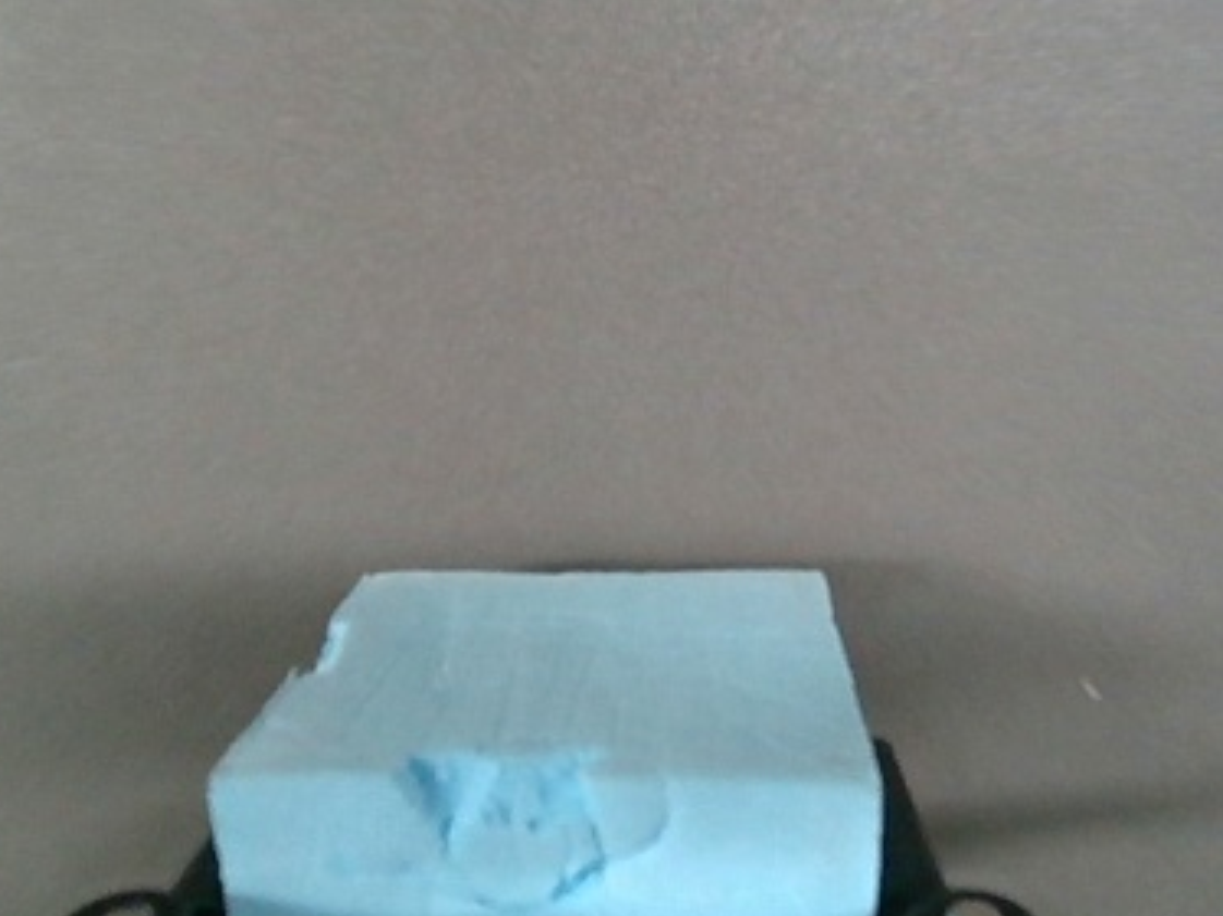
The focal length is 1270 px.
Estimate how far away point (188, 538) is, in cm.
19.4
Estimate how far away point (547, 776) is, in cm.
11.4
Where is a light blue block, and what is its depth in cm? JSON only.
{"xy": [547, 845], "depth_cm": 11.3}
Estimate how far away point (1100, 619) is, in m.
0.188
